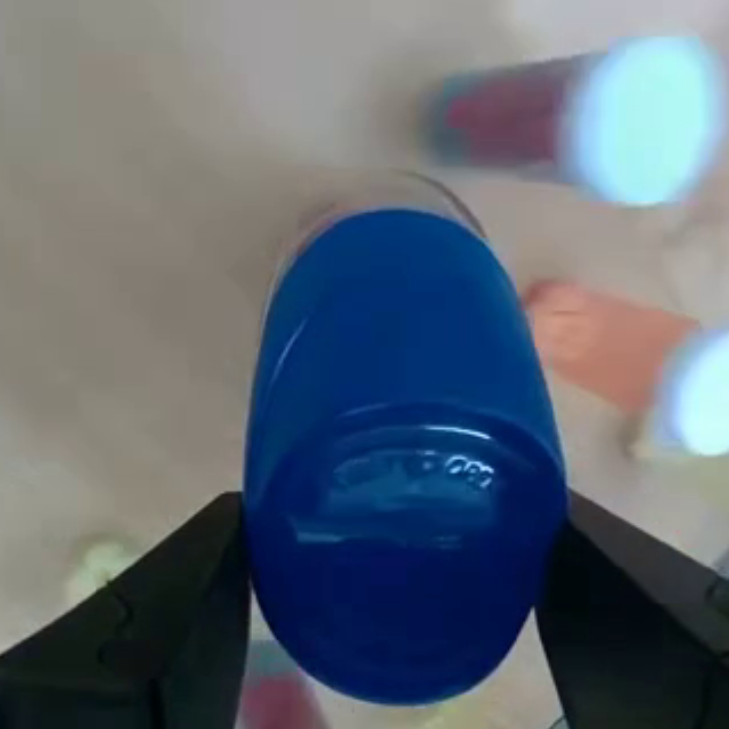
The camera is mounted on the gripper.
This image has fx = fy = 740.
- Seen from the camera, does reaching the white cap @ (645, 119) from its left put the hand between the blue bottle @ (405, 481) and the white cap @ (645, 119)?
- yes
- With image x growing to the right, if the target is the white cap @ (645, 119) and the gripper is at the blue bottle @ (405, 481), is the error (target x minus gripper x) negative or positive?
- positive
